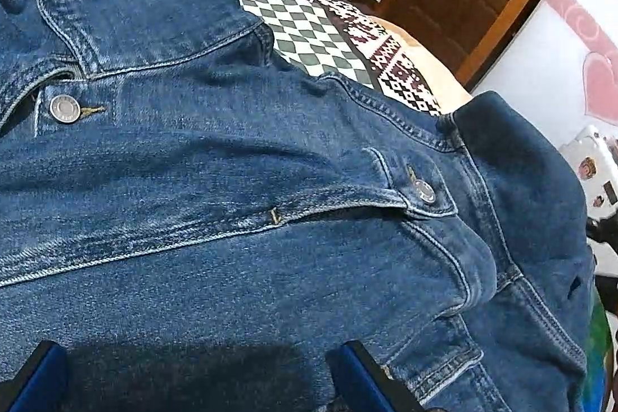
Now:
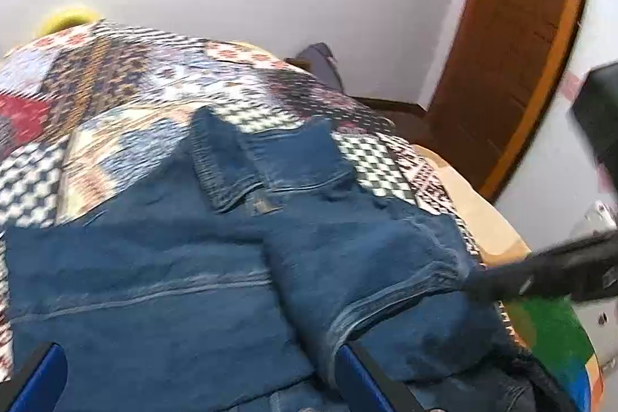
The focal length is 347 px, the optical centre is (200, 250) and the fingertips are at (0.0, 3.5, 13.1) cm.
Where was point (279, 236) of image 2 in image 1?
[77, 167]
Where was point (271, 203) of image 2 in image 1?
[86, 101]
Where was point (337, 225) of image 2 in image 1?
[215, 127]
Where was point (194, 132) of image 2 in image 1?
out of view
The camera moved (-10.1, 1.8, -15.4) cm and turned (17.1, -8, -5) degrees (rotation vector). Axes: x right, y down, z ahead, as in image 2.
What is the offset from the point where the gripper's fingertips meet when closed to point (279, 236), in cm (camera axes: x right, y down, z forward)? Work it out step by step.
Match in image 1: (77, 167)
Lens distortion: small
Without the rotation = (77, 167) rotated by (-17.1, 8, 5) degrees = (135, 266)
Shift in x = 135 - 279 = -144 px
Pixels from centre = 135 - 200 = -65 px
Depth = (focal length × move right - pixels from centre × move ahead) / shift = (347 × (-10.1) - (-65) × (-15.4)) / (-144) = (-3504.7 - 1001) / (-144) = -4505.7 / (-144) = 31.3 cm
Right of the camera = (x - centre x) × depth / focal length = (279 - 200) × 31.3 / 347 = 7.1 cm
Down from the camera = (y - centre y) × depth / focal length = (236 - 250) × 31.3 / 347 = -1.3 cm
Offset = (right, down, depth) - fingertips = (7.1, -1.3, 31.3) - (0.0, 3.5, 13.1) = (7.1, -4.8, 18.2) cm
If I closed now, would that point be between the fingertips? no
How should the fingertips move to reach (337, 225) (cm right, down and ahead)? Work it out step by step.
Match in image 1: (215, 127)
Lens distortion: too large to triangulate
Estimated depth ≈ 31.4 cm
Right of the camera ≈ 13.1 cm
Down from the camera ≈ -2.4 cm
Offset = (right, down, depth) - fingertips = (13.1, -2.4, 31.4) - (0.0, 3.5, 13.1) = (13.1, -5.9, 18.3) cm
If I closed now, would that point be between the fingertips? no
